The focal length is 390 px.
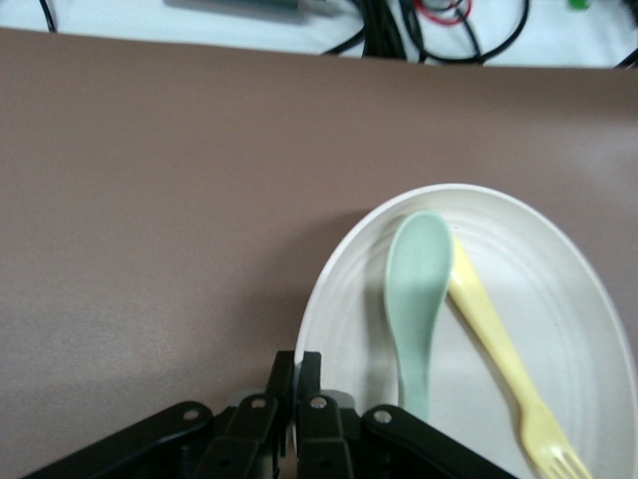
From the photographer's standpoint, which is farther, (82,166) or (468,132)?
(468,132)

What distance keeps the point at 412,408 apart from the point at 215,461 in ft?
0.37

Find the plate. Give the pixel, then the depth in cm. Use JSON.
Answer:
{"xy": [588, 299], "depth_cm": 20.6}

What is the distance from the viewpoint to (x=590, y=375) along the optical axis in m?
0.20

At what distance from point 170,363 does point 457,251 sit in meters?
0.16

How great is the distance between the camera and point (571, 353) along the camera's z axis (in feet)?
0.68

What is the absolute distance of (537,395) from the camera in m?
0.20

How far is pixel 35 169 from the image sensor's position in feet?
0.69

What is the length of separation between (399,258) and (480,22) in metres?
0.23

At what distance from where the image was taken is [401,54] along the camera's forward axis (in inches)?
10.80

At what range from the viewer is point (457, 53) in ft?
0.93

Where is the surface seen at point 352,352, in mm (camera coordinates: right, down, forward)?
(14, 49, 176)

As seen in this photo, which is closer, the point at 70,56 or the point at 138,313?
the point at 138,313

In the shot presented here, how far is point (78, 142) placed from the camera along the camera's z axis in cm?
21.7

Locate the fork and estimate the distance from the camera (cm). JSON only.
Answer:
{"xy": [498, 344], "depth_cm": 20.0}

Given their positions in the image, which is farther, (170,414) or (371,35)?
(371,35)

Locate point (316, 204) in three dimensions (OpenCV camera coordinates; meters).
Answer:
(-0.003, -0.024, 0.232)

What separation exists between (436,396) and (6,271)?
0.752 feet

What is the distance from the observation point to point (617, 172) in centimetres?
27.3
